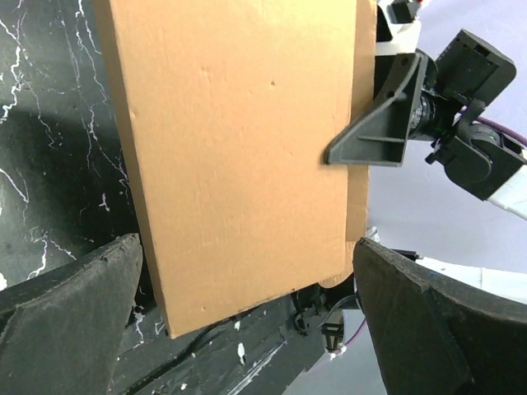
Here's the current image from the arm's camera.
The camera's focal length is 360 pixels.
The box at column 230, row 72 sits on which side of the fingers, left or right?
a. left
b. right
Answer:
a. left
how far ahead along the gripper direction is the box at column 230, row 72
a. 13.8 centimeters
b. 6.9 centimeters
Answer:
a. 13.8 centimeters
